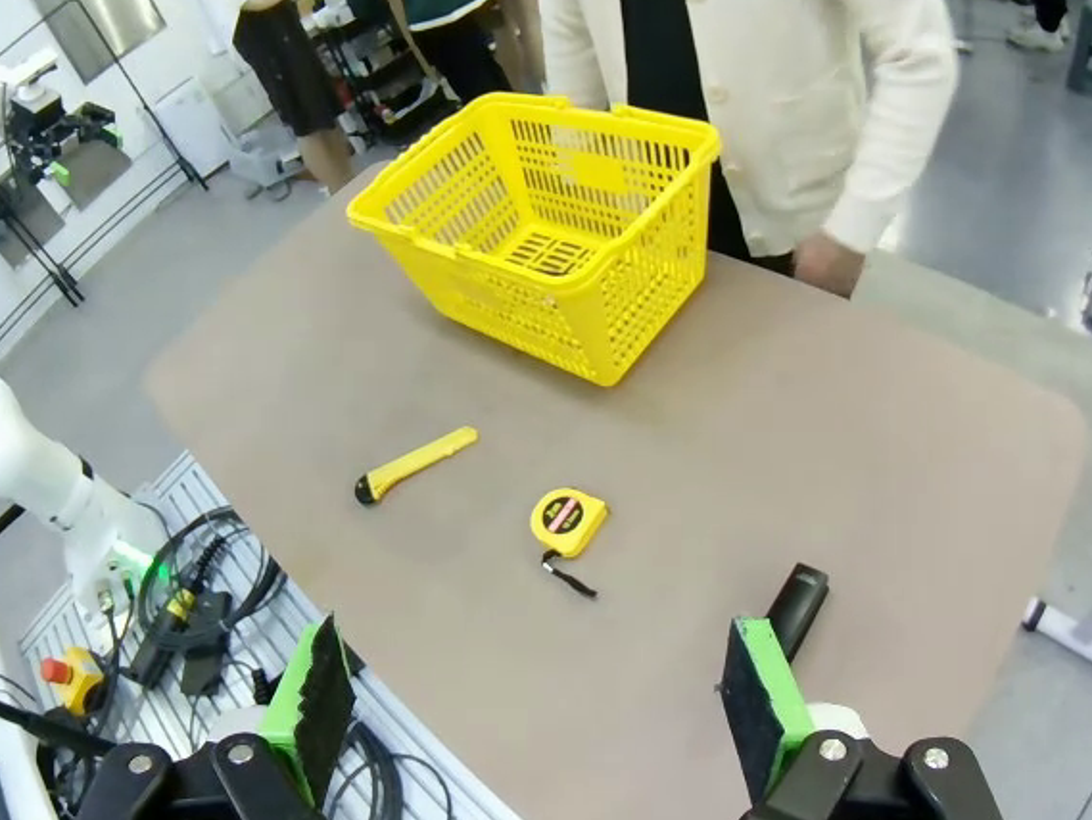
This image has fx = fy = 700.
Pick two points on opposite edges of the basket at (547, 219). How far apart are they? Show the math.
True size: about 27.9 cm
Opposite edges: (484, 333), (586, 109)
Size in the image = sqrt((586 - 484)^2 + (333 - 109)^2) = 246 px
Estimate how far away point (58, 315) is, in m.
3.577
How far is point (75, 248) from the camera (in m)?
3.707
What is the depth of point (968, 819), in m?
0.075
